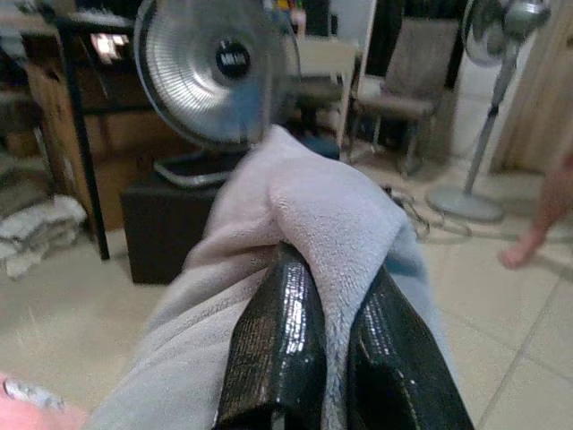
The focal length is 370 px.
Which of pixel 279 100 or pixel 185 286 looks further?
pixel 279 100

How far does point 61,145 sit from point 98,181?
0.740 ft

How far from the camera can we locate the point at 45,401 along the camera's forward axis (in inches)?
15.89

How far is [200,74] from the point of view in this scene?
89.4cm

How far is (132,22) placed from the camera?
921 millimetres

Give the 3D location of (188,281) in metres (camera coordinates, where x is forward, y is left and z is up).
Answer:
(0.128, 0.035, -0.023)

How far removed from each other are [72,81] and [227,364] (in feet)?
3.416

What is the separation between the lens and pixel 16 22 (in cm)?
95.7

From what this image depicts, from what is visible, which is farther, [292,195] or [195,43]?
[195,43]

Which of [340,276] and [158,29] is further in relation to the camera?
[158,29]

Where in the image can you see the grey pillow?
(305, 216)

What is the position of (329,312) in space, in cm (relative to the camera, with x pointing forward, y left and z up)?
(6.3, -0.7, -1.7)

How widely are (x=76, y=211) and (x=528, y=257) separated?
1515mm

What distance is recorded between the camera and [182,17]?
0.859 metres

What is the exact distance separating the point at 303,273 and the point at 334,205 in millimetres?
21

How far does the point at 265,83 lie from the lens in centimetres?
97.7

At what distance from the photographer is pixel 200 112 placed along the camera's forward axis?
906 mm

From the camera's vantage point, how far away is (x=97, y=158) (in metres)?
1.098
